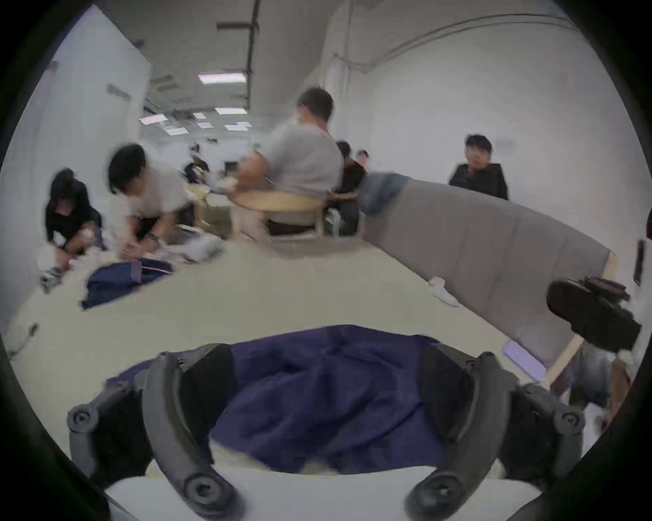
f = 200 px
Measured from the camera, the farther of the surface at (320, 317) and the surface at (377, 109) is the surface at (377, 109).
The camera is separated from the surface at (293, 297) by 55 cm.
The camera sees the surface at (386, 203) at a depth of 89 cm.
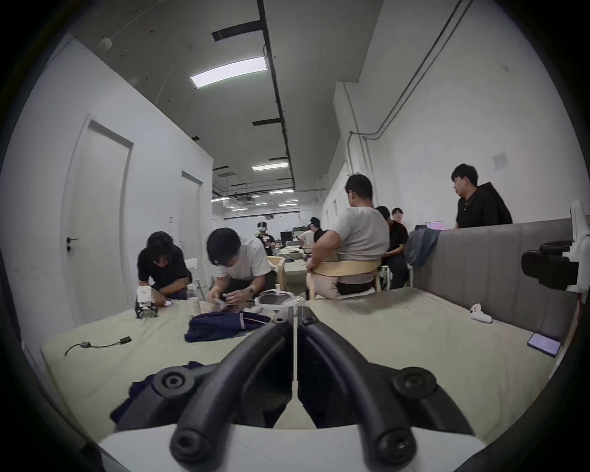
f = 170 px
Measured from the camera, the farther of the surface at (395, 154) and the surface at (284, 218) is the surface at (284, 218).
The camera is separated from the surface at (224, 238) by 96 cm.
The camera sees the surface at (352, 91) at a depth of 368 cm.
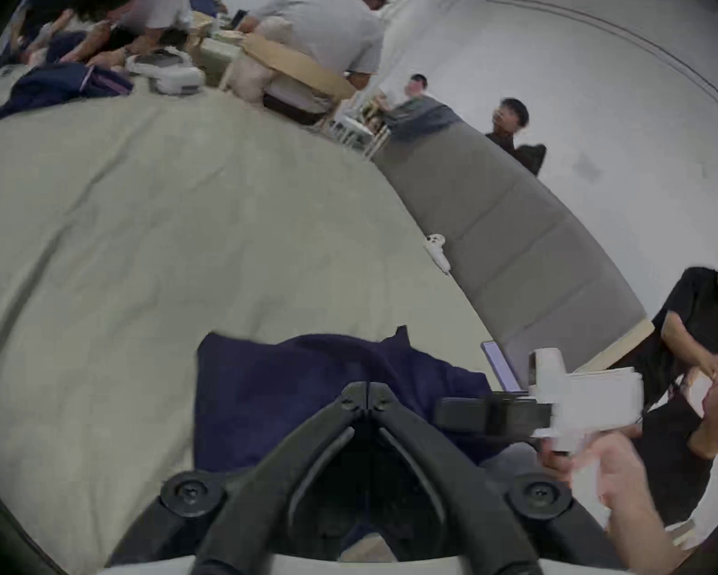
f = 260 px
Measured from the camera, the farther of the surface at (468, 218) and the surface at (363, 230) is the surface at (468, 218).
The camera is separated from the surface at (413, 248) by 67 cm.
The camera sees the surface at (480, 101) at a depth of 199 cm.
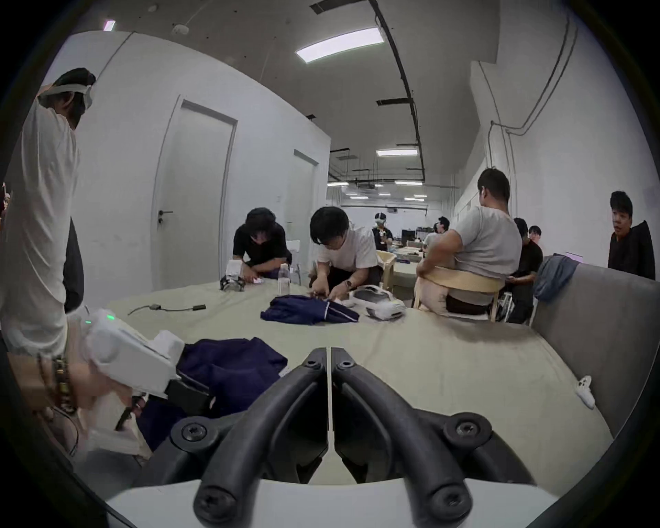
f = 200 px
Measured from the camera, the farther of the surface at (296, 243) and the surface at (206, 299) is the surface at (296, 243).
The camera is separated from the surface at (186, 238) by 176 cm.
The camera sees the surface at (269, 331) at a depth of 65 cm.
